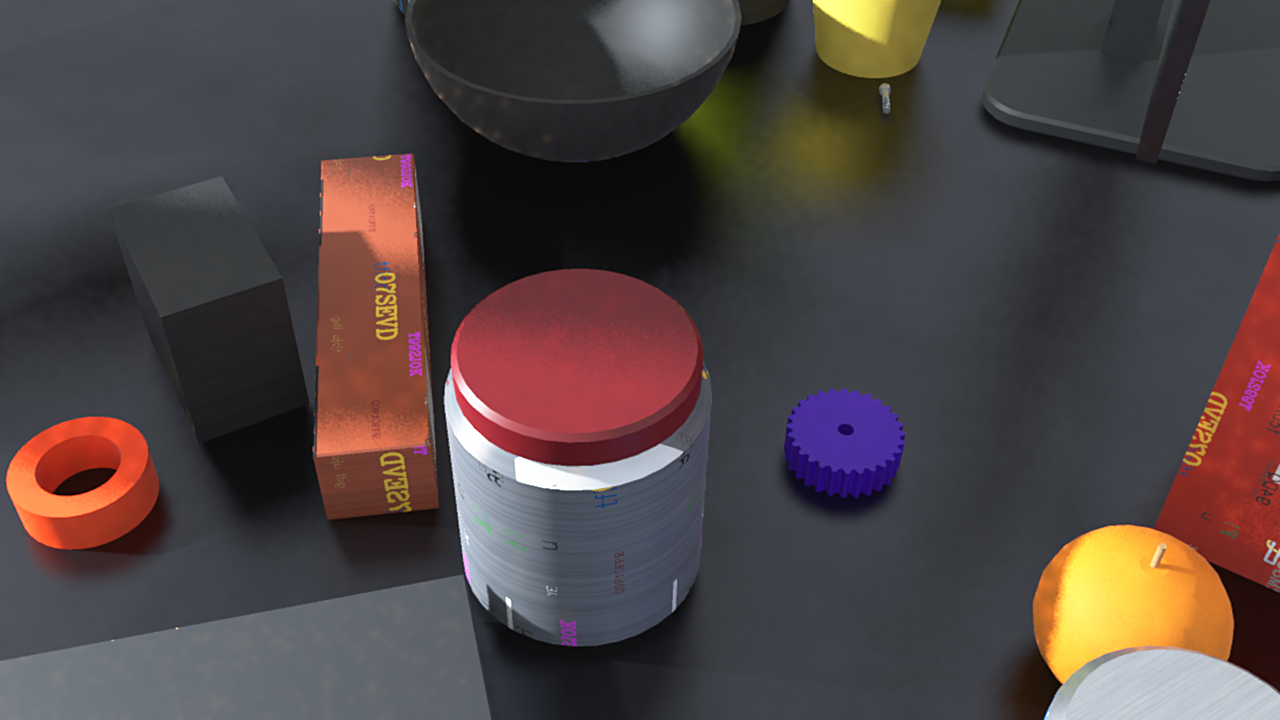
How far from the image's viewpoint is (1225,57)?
77.4cm

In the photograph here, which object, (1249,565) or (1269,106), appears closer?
(1249,565)

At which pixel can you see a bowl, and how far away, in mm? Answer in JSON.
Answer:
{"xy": [573, 68], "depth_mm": 764}

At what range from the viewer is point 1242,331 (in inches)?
17.96

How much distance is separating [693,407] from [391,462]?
13.5 centimetres

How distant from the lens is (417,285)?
57.8 centimetres

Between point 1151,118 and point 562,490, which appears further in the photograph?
point 1151,118

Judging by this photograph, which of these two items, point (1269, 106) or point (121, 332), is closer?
point (121, 332)

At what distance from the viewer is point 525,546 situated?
1.479ft

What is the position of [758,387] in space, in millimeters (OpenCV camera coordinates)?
(51, 12, 589)

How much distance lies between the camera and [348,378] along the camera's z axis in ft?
1.760

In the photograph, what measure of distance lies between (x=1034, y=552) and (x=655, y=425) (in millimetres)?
187

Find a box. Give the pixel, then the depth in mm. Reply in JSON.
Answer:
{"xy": [373, 342], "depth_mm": 552}

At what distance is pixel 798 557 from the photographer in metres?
0.522

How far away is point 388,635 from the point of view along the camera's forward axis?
0.460m

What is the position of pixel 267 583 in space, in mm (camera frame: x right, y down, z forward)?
(-139, 84, 510)

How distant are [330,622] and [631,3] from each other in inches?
16.83

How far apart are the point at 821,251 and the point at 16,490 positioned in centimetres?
36.8

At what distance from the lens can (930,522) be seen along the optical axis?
53.6 centimetres
